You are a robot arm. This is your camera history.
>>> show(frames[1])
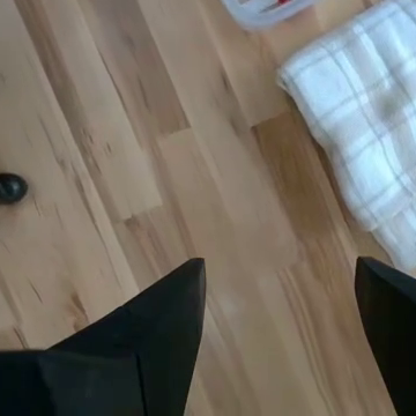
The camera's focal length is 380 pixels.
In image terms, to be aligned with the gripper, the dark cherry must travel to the right.
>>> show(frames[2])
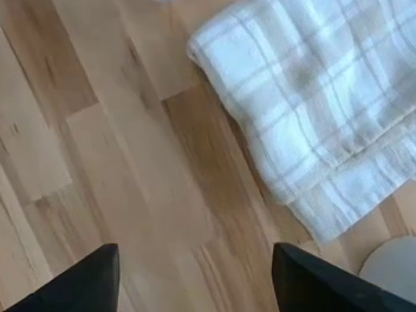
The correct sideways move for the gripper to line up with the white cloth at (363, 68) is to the right.
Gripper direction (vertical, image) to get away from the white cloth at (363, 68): down.
